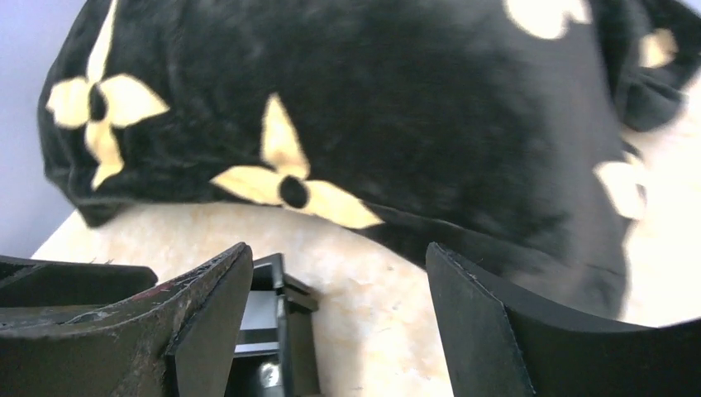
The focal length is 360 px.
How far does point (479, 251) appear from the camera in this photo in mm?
221

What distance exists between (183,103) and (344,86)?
0.153m

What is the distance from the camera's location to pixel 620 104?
0.295 metres

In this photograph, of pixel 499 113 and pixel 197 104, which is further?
pixel 197 104

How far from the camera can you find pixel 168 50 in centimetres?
29.9

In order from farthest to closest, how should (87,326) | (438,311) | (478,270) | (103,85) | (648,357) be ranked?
(103,85), (438,311), (478,270), (87,326), (648,357)

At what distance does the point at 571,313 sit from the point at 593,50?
26.1 cm

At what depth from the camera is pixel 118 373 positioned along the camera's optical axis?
6.2 cm

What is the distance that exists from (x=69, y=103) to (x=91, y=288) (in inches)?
9.86

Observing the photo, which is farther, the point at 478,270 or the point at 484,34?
the point at 484,34

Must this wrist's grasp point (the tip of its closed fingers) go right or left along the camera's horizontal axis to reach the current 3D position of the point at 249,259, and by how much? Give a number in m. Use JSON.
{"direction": "left", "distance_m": 0.037}

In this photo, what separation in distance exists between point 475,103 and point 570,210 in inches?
3.22

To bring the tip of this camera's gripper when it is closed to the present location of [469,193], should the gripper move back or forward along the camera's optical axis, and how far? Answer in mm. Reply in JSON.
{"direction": "forward", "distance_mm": 67}

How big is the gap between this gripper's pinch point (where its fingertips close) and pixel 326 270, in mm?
237

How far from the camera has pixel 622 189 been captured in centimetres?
26.0

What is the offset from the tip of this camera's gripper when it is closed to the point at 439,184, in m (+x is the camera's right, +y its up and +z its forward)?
(0.060, 0.031, 0.076)

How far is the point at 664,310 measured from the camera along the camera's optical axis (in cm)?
27.5

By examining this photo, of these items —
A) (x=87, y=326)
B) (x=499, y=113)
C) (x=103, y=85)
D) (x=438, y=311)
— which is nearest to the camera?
(x=87, y=326)

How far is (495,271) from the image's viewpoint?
0.708 feet

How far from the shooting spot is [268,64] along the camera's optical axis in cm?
26.4

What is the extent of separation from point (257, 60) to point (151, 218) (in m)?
0.335

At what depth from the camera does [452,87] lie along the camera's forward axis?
21.3cm

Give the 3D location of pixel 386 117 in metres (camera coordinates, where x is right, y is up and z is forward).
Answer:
(0.023, 0.053, 0.228)

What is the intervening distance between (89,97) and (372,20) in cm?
29.0

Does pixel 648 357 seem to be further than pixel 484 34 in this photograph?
No

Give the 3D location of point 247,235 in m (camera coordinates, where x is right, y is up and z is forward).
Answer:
(-0.124, -0.041, 0.431)

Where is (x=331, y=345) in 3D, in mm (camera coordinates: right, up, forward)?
(-18, -139, 343)
